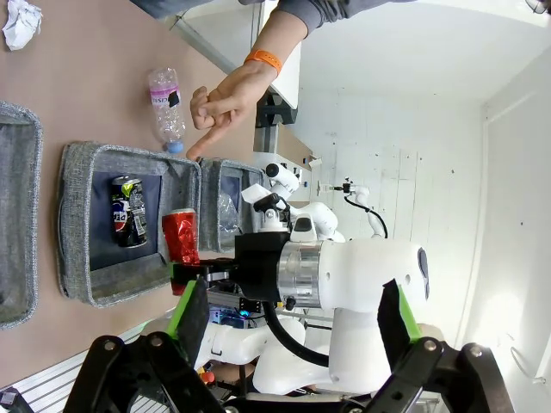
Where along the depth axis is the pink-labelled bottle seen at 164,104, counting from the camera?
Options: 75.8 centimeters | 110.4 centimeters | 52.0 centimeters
52.0 centimeters
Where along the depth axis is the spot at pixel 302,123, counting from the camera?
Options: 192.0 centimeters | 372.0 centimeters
372.0 centimeters
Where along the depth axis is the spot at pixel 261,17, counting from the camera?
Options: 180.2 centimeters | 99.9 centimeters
99.9 centimeters
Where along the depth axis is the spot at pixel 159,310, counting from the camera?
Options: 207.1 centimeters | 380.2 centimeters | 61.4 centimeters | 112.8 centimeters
61.4 centimeters
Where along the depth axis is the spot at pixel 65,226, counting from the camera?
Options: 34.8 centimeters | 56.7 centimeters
34.8 centimeters
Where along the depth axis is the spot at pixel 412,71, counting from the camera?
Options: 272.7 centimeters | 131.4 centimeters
272.7 centimeters
